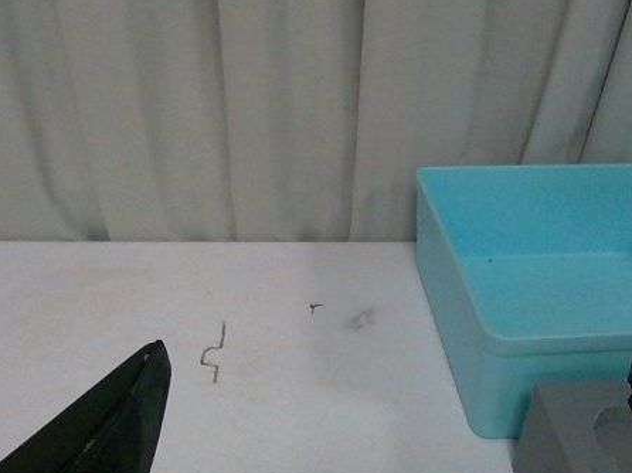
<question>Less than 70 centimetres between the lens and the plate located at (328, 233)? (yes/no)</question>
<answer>I don't see any plate in this image.</answer>
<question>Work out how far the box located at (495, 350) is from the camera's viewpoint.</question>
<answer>About 34.0 centimetres from the camera.</answer>
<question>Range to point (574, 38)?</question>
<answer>I'd say 47.4 centimetres.</answer>
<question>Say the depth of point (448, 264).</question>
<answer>Roughly 42.1 centimetres from the viewpoint.</answer>
